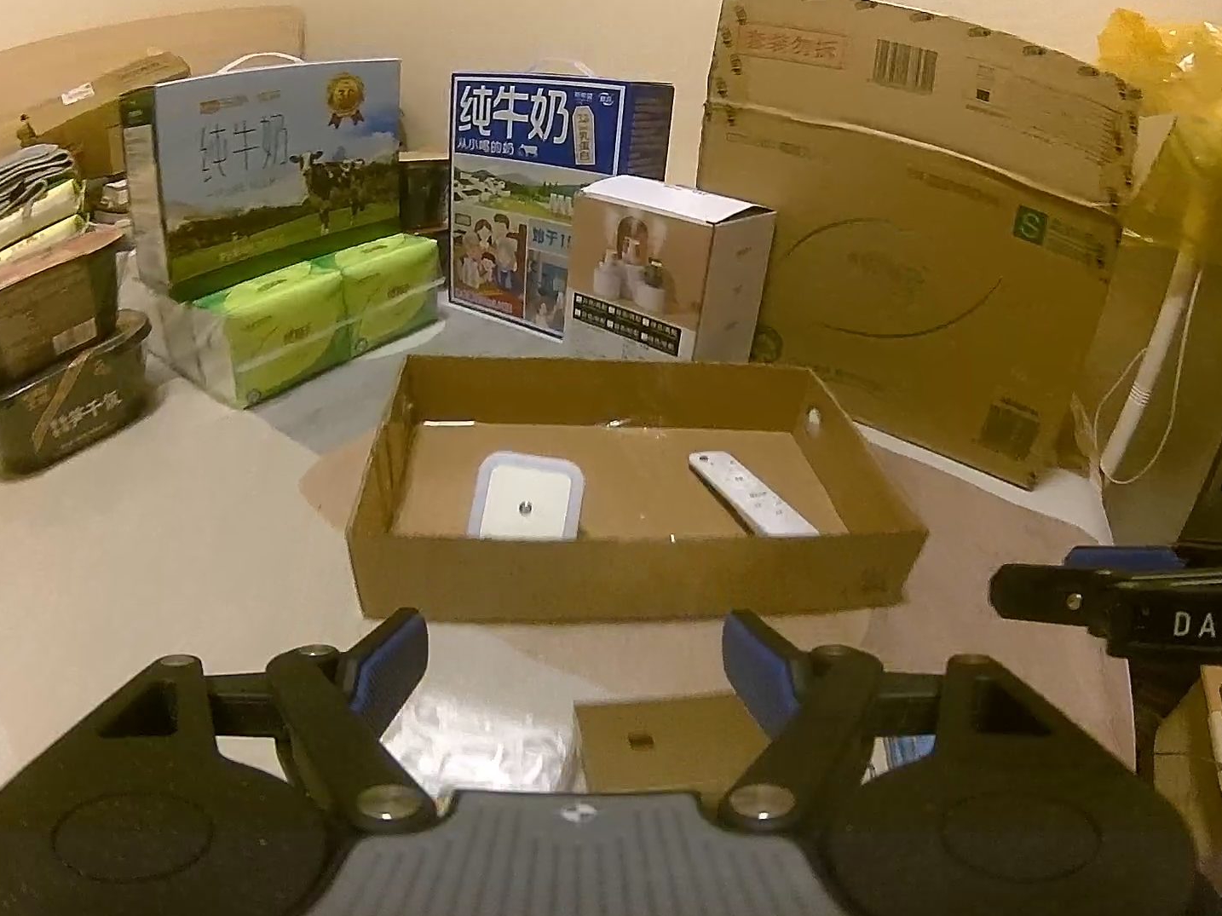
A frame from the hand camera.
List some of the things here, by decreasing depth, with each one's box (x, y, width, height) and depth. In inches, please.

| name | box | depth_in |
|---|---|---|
| blue milk carton box | [449, 72, 224, 267] | 22.5 |
| green tissue pack | [147, 233, 296, 175] | 18.6 |
| large cardboard box | [564, 176, 211, 186] | 18.5 |
| blue milk carton box | [120, 59, 280, 243] | 17.9 |
| white remote control | [689, 451, 130, 86] | 16.4 |
| white square device | [468, 452, 117, 88] | 14.4 |
| open cardboard box | [348, 355, 578, 266] | 12.2 |
| brown cardboard piece | [575, 694, 193, 114] | 9.9 |
| clear plastic package | [383, 691, 194, 107] | 9.9 |

